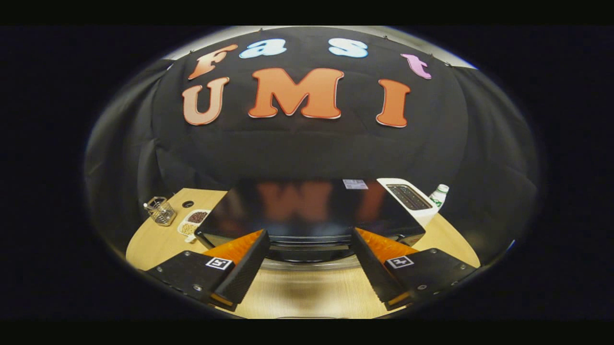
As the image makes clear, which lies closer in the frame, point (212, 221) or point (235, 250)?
point (235, 250)

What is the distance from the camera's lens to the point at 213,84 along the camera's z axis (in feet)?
1.509

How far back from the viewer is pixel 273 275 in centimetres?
29.9

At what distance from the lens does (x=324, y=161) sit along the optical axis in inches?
25.76

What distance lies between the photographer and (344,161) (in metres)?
0.654

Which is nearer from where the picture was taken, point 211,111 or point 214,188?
point 211,111

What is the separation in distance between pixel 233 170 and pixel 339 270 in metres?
0.635

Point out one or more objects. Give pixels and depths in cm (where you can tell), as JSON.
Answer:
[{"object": "glossy black toaster oven", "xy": [307, 211]}, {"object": "white bottle", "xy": [440, 194]}, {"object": "white toaster", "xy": [410, 199]}, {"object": "pale wood-grain table", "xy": [307, 292], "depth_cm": 25.6}]

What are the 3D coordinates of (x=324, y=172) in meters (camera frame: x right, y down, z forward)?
(0.063, -0.030, 0.679)

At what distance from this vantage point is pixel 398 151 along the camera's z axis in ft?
2.056

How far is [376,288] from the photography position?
0.077m

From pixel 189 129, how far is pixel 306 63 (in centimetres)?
63.0

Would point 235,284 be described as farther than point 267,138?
No

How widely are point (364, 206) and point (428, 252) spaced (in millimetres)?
214

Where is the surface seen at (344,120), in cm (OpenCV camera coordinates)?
(13.3, -26.0, 56.8)

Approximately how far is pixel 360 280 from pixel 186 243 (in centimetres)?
51.4

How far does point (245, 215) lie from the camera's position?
24.8 centimetres

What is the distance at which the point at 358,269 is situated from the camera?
31.0cm
